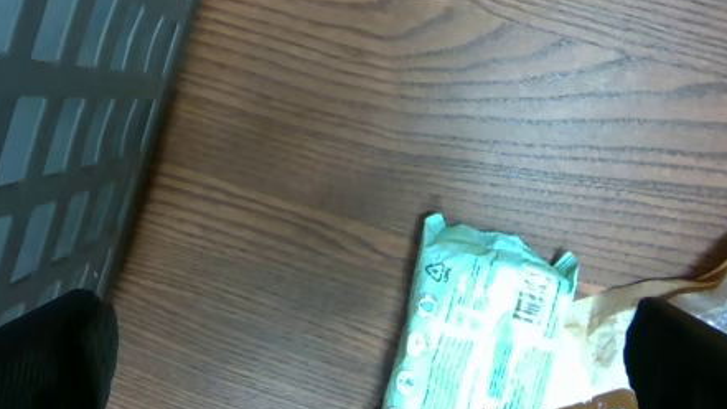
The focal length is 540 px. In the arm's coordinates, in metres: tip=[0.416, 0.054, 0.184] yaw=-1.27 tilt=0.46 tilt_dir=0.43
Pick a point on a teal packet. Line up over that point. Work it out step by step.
Teal packet: pixel (490, 297)
Spot straight below the gripper: (383, 198)
Gap right in the picture ≈ 0.052 m
Gap up in the picture ≈ -0.045 m
Picture right, in the arm's axes = (cos(yaw), sin(yaw)) = (cos(-1.27), sin(-1.27)) = (0.296, -0.955)
Picture up, in the arm's axes = (-sin(yaw), cos(yaw)) = (0.955, 0.296)
Move = gap right × picture right + gap up × picture up = 0.052 × (0.296, -0.955) + (-0.045) × (0.955, 0.296) = (-0.028, -0.063) m
Goal = tip + move = (0.416, 0.054) + (-0.028, -0.063) = (0.388, -0.009) m
Distance to move = √((-0.028)² + (-0.063)²) = 0.069 m
Lined up already (within 0.02 m)? 0.069 ≥ 0.02, so no
